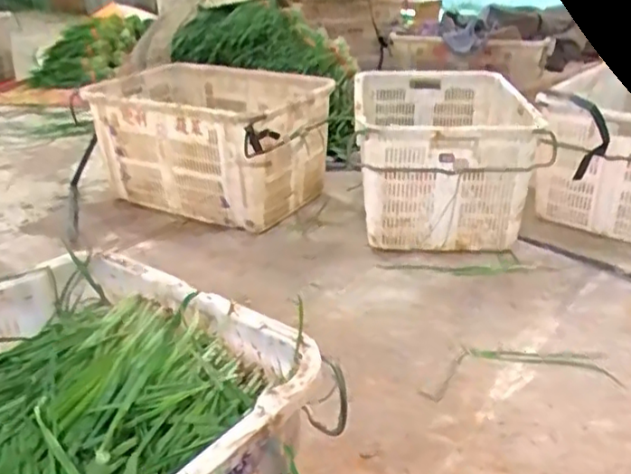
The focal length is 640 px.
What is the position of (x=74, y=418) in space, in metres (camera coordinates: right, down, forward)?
(-0.263, 0.198, 0.701)

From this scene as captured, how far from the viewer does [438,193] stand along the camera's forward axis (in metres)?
1.585

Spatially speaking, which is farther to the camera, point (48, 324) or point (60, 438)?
point (48, 324)

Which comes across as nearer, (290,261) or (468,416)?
(468,416)

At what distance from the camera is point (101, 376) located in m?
0.742

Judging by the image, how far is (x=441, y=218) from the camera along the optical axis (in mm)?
1620

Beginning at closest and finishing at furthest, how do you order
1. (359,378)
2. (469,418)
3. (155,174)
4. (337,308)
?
1. (469,418)
2. (359,378)
3. (337,308)
4. (155,174)

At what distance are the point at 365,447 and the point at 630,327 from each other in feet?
2.223

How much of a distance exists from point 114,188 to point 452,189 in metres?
0.987

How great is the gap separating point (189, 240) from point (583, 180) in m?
1.087

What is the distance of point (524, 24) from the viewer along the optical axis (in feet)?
8.693

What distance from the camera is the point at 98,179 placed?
200.6 centimetres

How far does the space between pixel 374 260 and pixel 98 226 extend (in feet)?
2.539

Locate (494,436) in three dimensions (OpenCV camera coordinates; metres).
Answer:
(0.307, 0.343, 1.107)

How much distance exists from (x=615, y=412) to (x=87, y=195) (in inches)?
63.16

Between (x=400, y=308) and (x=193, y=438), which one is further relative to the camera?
(x=400, y=308)

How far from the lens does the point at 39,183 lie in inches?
83.55

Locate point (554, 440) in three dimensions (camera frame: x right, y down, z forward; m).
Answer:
(0.403, 0.342, 1.084)

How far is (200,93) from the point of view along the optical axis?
6.754 feet

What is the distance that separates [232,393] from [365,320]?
0.748 meters

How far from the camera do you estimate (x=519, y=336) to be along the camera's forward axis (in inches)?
53.13

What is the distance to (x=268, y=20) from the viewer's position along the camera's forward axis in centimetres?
230.1

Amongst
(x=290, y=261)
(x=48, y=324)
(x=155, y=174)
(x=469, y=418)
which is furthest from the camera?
(x=155, y=174)
